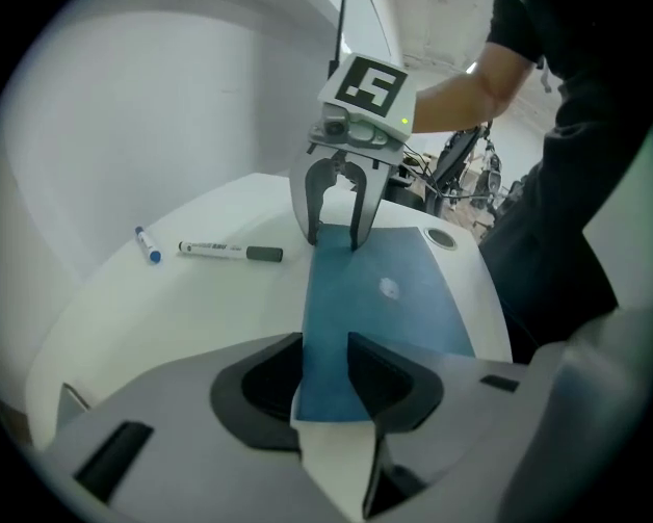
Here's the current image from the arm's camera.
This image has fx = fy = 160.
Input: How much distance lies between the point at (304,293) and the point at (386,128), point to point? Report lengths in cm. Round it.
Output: Estimated: 18 cm.
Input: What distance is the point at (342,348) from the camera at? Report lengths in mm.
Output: I'd estimate 124 mm.
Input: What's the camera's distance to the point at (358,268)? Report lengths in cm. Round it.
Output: The camera is 17 cm from the point at (358,268).
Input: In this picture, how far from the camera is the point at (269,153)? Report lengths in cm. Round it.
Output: Depth: 66 cm.
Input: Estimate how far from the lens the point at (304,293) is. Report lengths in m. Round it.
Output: Close to 0.15 m.
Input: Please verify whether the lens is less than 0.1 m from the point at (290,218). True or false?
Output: False.
